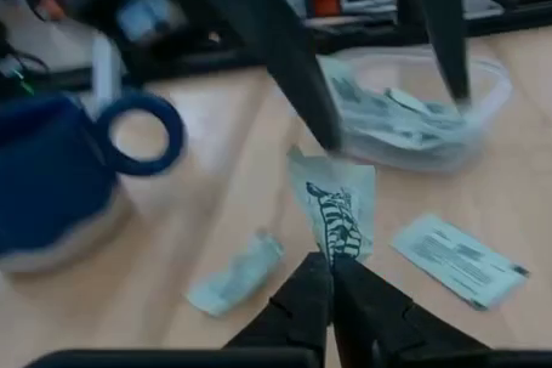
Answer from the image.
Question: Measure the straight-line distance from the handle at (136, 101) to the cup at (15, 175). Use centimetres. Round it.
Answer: approximately 9 centimetres

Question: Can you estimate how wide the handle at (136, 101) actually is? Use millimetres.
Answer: approximately 59 millimetres

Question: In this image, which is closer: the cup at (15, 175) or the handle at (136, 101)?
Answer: the cup

